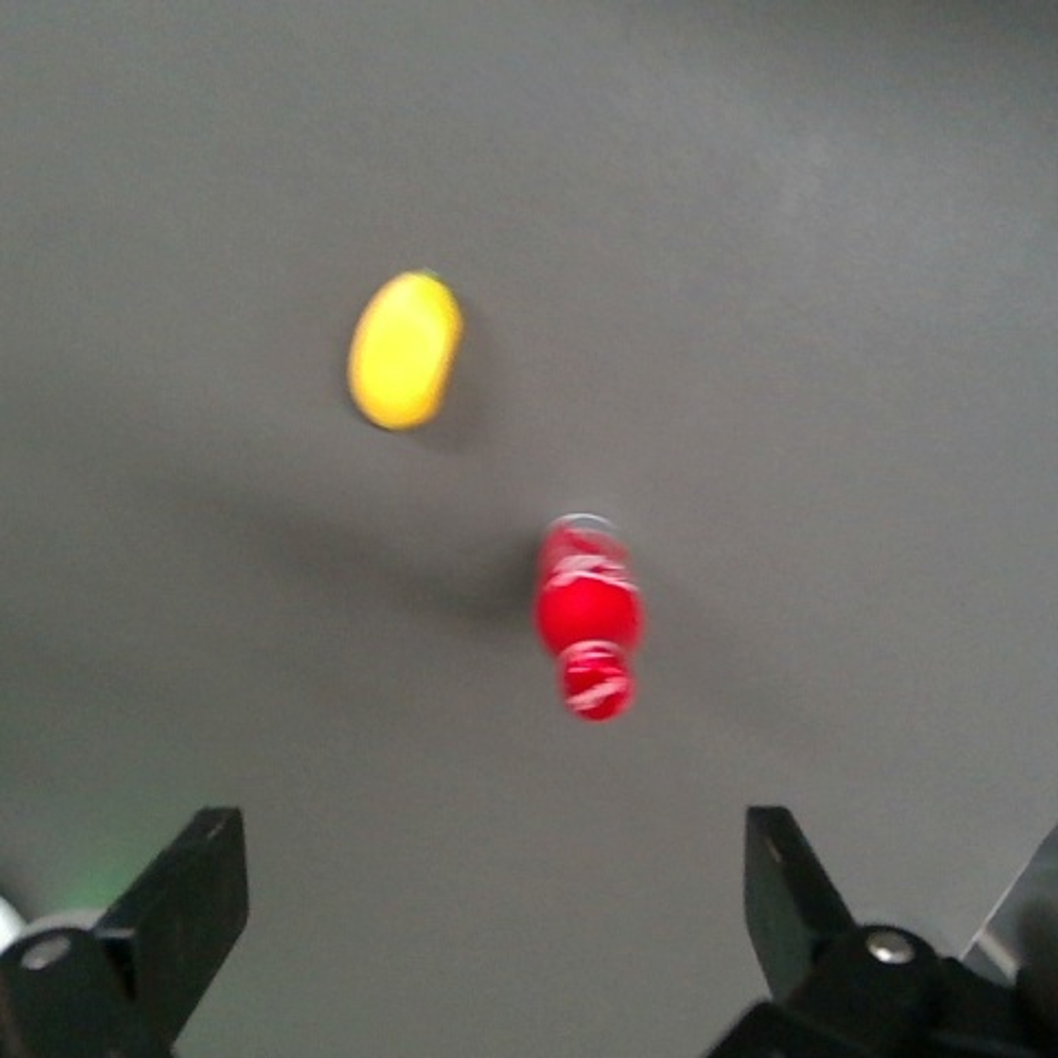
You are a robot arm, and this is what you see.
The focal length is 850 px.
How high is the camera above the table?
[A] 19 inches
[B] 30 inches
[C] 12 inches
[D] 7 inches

A

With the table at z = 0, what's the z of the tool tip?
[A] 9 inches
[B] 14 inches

B

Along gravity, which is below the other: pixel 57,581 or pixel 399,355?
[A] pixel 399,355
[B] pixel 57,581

B

